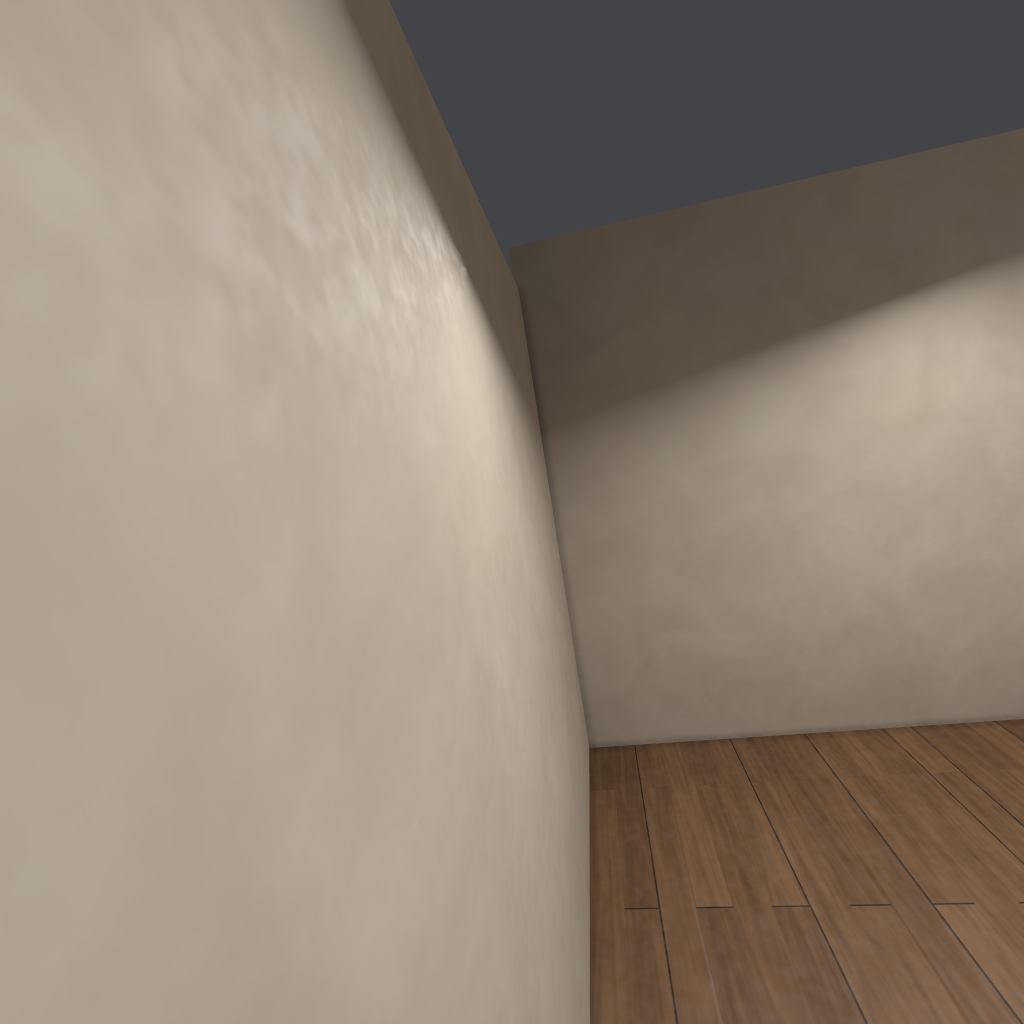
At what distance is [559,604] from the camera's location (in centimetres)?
228.6

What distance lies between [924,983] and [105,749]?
2125 millimetres

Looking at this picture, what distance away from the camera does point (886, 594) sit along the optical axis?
2445mm

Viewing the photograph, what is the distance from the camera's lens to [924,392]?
2314mm

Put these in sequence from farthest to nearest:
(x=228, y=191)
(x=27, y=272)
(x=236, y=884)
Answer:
(x=228, y=191) → (x=236, y=884) → (x=27, y=272)

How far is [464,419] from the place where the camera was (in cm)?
99.2

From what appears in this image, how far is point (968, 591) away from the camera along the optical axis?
2.391 meters

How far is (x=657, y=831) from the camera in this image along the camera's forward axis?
210.3 cm

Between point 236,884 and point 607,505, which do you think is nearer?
point 236,884

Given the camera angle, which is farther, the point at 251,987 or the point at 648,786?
the point at 648,786

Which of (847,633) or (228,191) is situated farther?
(847,633)

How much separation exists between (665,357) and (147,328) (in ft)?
8.039

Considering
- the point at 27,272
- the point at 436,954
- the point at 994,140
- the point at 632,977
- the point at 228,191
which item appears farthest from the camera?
the point at 994,140

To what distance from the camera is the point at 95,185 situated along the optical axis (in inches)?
10.33

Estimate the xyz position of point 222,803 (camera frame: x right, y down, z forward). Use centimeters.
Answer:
(-16.1, 16.2, 28.6)

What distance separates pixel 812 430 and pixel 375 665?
8.229 feet

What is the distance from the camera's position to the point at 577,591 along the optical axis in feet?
8.735

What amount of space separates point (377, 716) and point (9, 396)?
0.366 meters

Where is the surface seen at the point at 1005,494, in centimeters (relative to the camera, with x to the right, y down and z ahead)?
(222.4, -7.9, 231.8)

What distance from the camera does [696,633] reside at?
2600 millimetres

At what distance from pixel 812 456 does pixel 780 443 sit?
0.157 meters

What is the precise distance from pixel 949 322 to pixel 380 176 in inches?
104.24

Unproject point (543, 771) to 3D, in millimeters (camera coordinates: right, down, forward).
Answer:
(79, 651, 1291)
